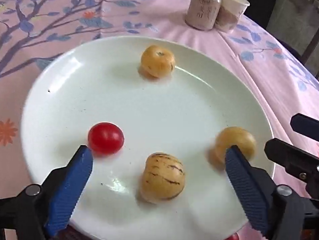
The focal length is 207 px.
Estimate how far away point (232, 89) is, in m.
0.260
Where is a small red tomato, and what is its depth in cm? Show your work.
Location: (105, 138)
Opposite edges: (87, 139), (124, 139)
Apparent size = 124 - 87 = 37 px
Real size ≈ 3.2 cm
Depth = focal length * real size / apparent size = 207 * 3.2 / 37 = 17.9 cm
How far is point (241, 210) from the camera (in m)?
0.145
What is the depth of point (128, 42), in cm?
27.2
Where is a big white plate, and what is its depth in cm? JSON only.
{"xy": [127, 89], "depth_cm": 24.6}
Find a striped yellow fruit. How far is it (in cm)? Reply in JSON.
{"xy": [163, 182], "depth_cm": 13.6}
